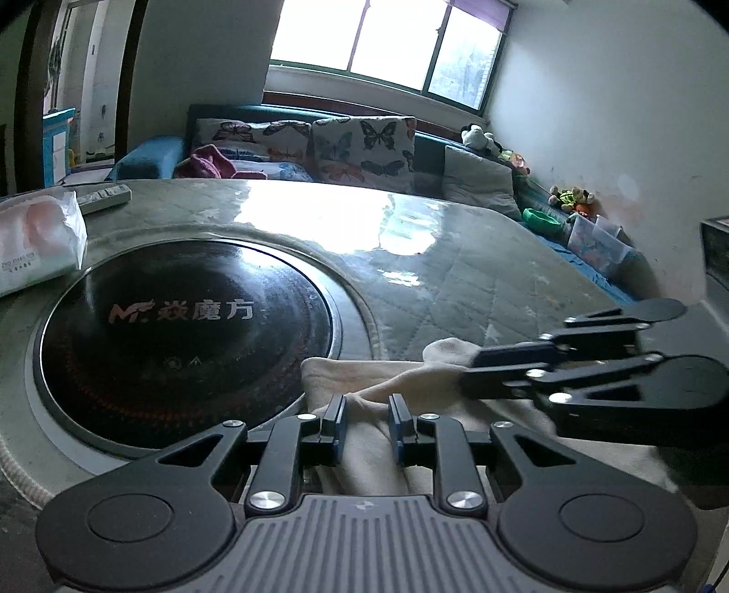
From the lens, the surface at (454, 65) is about 2.40 m away.
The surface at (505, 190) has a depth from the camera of 2.15 m.
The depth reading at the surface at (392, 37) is 2.09 m.
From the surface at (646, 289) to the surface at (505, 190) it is 1.21 m.
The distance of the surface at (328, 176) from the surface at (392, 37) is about 1.71 m.
